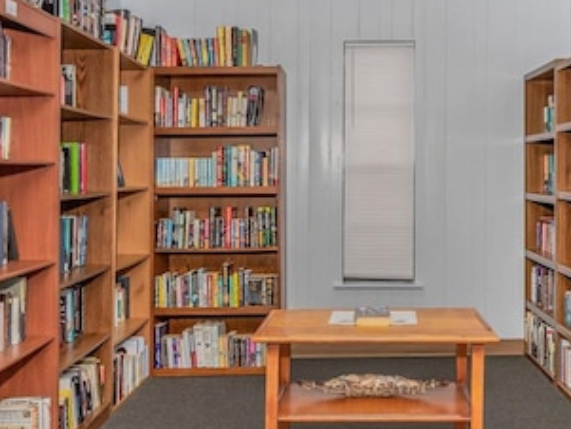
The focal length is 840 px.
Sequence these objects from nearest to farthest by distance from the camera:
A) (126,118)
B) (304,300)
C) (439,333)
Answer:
(439,333) < (126,118) < (304,300)

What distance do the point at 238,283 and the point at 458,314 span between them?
8.96ft

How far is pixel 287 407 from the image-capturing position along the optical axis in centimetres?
273

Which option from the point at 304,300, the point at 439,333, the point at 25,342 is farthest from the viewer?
the point at 304,300

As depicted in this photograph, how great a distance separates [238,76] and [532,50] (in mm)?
2122

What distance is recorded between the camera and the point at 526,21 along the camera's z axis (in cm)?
599

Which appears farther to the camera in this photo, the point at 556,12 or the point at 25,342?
the point at 556,12

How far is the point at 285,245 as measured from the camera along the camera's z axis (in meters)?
6.03

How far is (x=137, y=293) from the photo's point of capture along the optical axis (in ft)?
18.1

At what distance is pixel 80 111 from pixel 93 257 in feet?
3.02

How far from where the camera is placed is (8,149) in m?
3.73

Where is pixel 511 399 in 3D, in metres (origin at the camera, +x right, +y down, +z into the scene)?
(1.30, 1.07, 4.73)

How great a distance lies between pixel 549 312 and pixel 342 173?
178 cm

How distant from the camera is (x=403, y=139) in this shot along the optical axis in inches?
239

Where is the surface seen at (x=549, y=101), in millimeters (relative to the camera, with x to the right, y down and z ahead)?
(1784, -767, 5567)

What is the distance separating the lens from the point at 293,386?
2990 millimetres

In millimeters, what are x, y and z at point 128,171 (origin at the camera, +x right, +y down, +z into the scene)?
(-986, -268, 5542)

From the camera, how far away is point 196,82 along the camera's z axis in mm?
5983

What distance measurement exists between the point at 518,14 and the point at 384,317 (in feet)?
12.7

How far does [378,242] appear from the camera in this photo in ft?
19.9

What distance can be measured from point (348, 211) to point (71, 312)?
232cm

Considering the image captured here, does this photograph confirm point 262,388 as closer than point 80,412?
No
